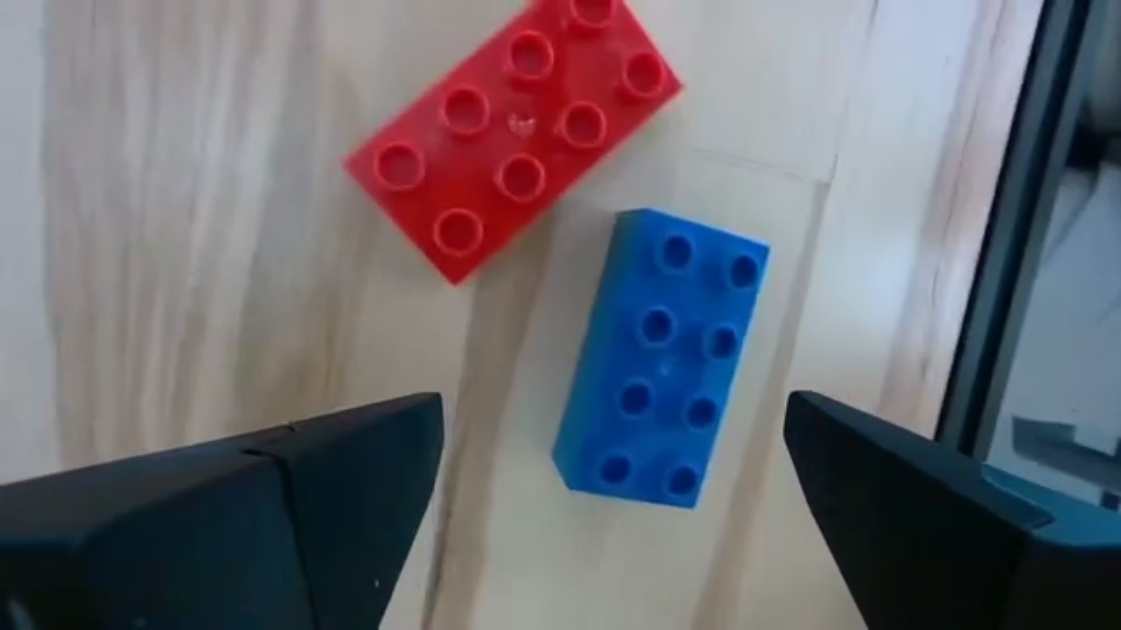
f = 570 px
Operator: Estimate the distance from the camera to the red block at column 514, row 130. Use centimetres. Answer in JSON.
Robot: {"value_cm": 11.5}
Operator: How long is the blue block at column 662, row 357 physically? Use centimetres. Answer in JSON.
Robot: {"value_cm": 6.5}
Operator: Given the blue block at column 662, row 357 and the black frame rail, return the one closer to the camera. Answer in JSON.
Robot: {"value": "blue block"}
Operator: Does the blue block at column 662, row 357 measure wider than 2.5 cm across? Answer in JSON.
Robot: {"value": true}
